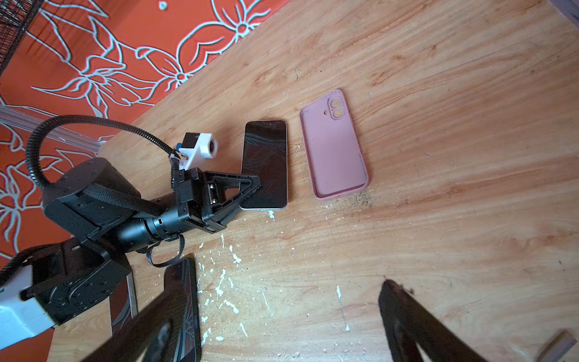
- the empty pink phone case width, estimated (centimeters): 7
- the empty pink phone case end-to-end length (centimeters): 15
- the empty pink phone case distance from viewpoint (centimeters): 29
